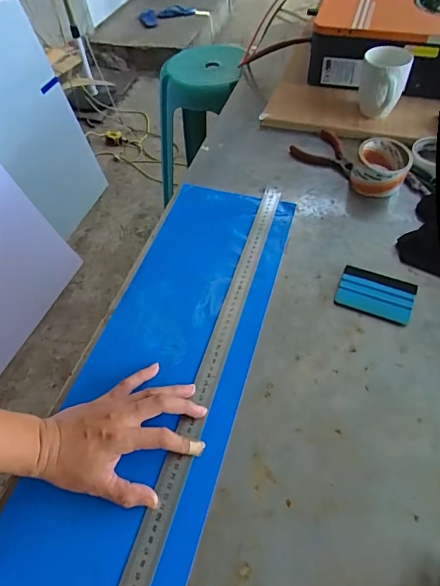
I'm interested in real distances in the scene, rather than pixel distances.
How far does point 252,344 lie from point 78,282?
1.21 metres

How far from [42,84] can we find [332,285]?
55.07 inches

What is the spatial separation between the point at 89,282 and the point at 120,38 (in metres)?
1.76

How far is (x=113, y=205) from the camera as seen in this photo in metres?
1.82

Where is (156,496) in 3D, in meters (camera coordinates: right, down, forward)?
(-0.063, 0.202, 0.407)

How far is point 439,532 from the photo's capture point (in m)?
0.39

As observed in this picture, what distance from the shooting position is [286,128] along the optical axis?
2.614ft

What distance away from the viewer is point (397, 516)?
399 millimetres

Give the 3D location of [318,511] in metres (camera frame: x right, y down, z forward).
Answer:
(0.097, 0.215, 0.405)

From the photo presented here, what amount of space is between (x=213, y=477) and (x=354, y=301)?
286mm

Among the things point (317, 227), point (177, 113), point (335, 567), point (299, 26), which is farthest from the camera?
point (177, 113)

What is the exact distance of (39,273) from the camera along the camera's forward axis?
1.55 metres

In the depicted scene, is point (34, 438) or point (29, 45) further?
point (29, 45)

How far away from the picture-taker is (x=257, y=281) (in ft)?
1.90

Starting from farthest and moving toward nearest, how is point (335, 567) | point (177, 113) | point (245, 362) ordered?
point (177, 113) > point (245, 362) > point (335, 567)

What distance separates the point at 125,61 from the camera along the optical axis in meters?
2.47

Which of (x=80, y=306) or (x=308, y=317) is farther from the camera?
(x=80, y=306)

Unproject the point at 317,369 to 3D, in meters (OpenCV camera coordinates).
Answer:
(0.117, 0.092, 0.495)

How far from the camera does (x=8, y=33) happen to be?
1.34 meters

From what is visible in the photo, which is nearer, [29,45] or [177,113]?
[29,45]

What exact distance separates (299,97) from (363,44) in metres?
0.15

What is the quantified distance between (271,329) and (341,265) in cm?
14.8

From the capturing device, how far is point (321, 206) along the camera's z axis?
663 mm
